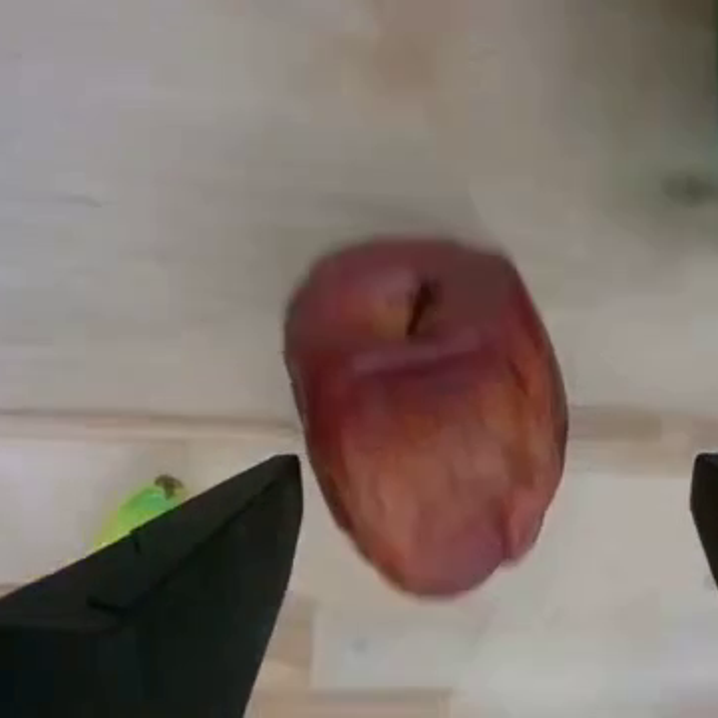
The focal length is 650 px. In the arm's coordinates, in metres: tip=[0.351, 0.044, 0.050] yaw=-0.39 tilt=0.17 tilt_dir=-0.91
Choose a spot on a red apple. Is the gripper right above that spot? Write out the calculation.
Red apple: at (427, 407)
Going straight down, the gripper lands at: (489, 445)
Error right in the picture ~ -0.012 m
Error up in the picture ~ 0.007 m
Picture right, in the arm's axes = (cos(yaw), sin(yaw)) = (cos(-0.39), sin(-0.39)) = (0.925, -0.380)
Picture up, in the arm's axes = (-sin(yaw), cos(yaw)) = (0.380, 0.925)
Move = error right * picture right + error up * picture up = -0.012 * (0.925, -0.380) + 0.007 * (0.380, 0.925) = (-0.008, 0.011) m
Target = tip + move = (0.351, 0.044) + (-0.008, 0.011) = (0.343, 0.055) m
Distance to move = sqrt((-0.008)**2 + 0.011**2) = 0.014 m
Lined up (within 0.02 m)? 0.014 < 0.02, so yes
